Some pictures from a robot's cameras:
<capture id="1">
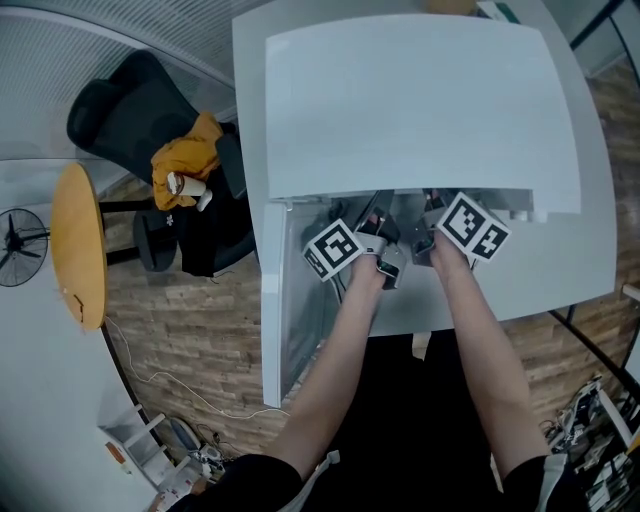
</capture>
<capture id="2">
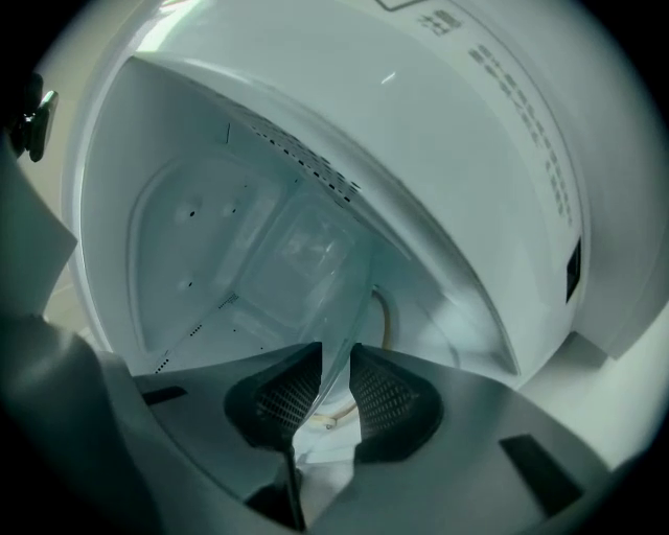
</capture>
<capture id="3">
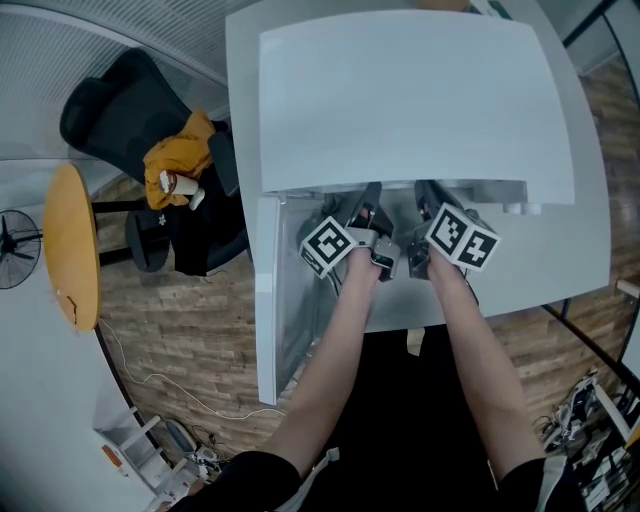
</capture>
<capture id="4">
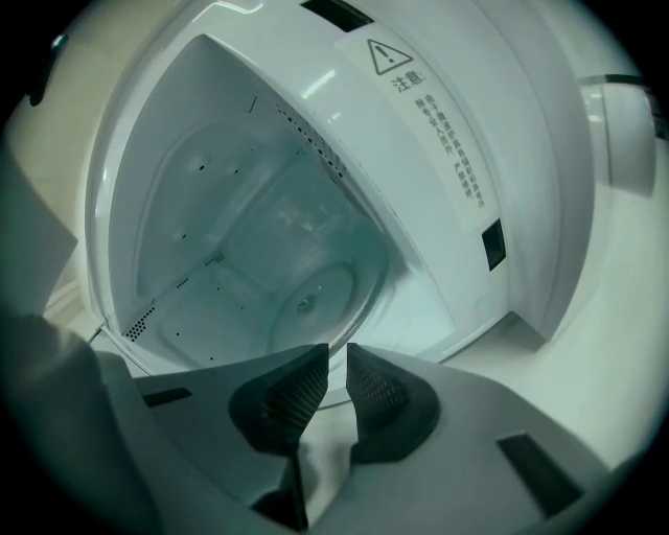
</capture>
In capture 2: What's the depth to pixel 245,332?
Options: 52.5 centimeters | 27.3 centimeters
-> 27.3 centimeters
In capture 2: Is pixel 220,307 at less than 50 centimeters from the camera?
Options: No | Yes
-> Yes
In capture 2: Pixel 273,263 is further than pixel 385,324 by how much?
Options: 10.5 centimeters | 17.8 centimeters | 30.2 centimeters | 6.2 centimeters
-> 10.5 centimeters
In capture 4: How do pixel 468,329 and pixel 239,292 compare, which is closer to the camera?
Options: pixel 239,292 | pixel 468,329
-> pixel 468,329
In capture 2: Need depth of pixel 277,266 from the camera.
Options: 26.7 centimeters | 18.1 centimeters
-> 26.7 centimeters
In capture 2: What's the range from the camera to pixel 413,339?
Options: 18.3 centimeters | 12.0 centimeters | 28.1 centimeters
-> 12.0 centimeters
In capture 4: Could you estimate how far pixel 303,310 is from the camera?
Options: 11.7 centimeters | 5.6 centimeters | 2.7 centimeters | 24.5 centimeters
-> 24.5 centimeters
